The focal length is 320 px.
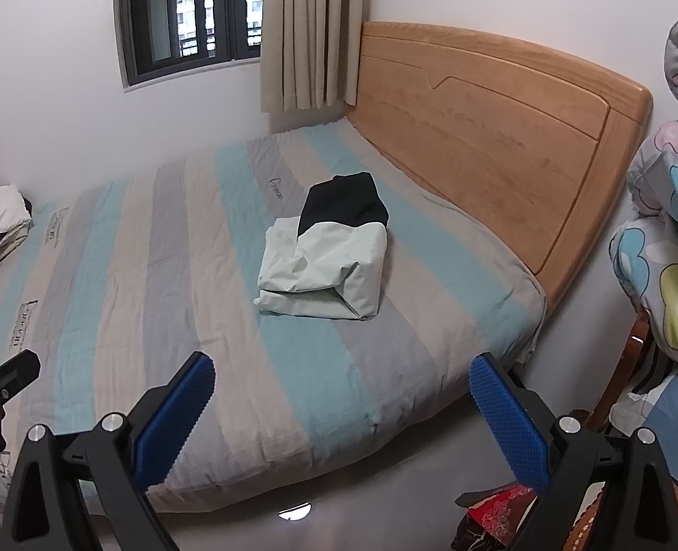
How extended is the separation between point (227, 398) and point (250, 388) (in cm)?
5.0

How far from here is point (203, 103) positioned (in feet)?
4.16

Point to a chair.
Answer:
(619,372)

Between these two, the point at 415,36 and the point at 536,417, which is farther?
the point at 415,36

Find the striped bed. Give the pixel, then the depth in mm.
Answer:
(141, 263), 826 mm

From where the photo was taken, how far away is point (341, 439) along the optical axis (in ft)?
1.79

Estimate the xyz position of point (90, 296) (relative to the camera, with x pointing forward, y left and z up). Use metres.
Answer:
(0.716, 0.743, -0.066)

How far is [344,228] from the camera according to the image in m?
0.75

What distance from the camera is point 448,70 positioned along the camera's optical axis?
0.81 metres

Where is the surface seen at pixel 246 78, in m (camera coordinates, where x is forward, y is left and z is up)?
(1.295, 0.474, 0.985)

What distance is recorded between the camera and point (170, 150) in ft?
4.28

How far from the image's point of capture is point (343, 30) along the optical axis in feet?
3.85

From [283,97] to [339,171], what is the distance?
49.2cm

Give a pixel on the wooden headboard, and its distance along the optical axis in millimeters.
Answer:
(487, 139), 778 millimeters

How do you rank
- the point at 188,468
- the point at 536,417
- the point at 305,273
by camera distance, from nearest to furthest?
the point at 536,417 → the point at 188,468 → the point at 305,273

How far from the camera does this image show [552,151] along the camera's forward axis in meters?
0.59

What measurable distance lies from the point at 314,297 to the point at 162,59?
148.0cm

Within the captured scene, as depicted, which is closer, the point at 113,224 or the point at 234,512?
the point at 234,512

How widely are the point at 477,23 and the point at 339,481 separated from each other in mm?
1523

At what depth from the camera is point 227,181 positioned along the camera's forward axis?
1154 mm
